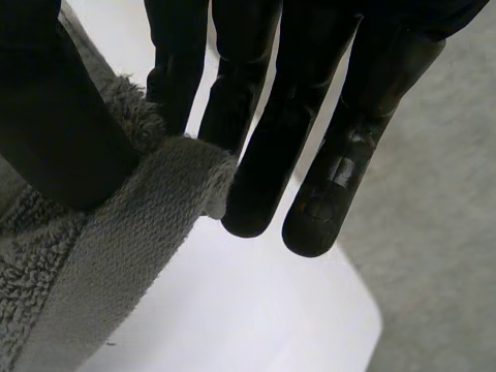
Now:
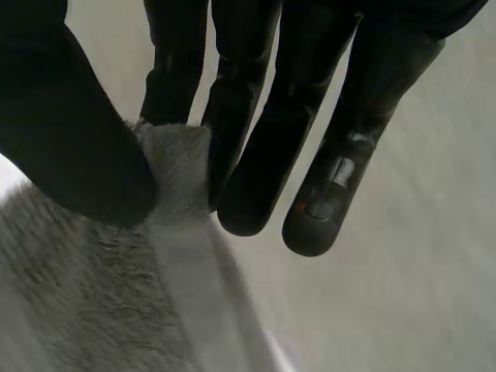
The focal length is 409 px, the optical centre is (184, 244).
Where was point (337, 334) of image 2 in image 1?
[402, 244]
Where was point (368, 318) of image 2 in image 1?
[434, 231]
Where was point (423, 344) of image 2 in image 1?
[488, 259]
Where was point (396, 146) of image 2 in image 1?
[491, 53]
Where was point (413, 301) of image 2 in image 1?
[485, 217]
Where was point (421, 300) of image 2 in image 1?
[493, 217]
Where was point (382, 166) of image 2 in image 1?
[471, 77]
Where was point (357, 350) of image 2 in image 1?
[419, 260]
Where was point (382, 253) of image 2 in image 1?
[458, 169]
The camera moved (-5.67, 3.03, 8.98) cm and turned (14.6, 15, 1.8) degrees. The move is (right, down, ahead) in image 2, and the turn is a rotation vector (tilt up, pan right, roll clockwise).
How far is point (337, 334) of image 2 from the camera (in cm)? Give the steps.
Same point in image 1: (402, 244)
Lens distortion: small
With the camera's turn undone = (402, 244) rotated by (-14.6, -15, -1.8) degrees = (284, 341)
Parallax in x = 284 - 337 = -53 px
Pixels from centre = 284 - 184 = 100 px
Depth = (focal length × move right - pixels from centre × move ahead) / parallax = (409 × (-5.67) - 100 × 8.98) / (-53) = (-2319.03 - 898) / (-53) = -3217.03 / (-53) = 60.7 cm
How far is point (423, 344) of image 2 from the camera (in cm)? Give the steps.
Same point in image 1: (488, 259)
Lens distortion: small
With the camera's turn undone = (488, 259) rotated by (-14.6, -15, -1.8) degrees = (355, 350)
Parallax in x = 355 - 423 = -68 px
Pixels from centre = 355 - 184 = 171 px
Depth = (focal length × move right - pixels from centre × move ahead) / parallax = (409 × (-5.67) - 171 × 8.98) / (-68) = (-2319.03 - 1535.58) / (-68) = -3854.61 / (-68) = 56.7 cm
